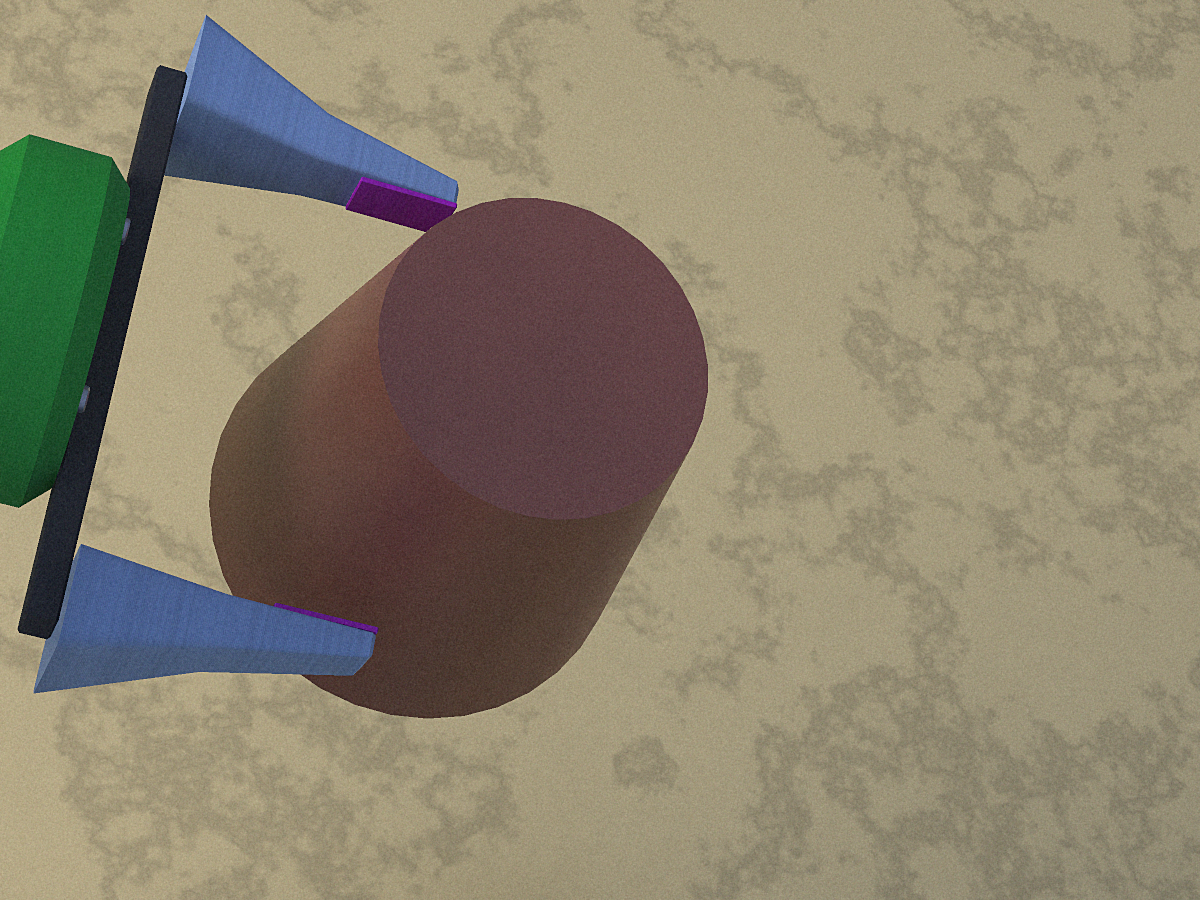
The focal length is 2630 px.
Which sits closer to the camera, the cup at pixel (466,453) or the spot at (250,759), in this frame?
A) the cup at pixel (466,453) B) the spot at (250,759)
A
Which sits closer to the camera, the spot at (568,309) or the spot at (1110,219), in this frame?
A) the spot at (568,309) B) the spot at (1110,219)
A
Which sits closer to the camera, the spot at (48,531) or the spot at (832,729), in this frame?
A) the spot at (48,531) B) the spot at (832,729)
A
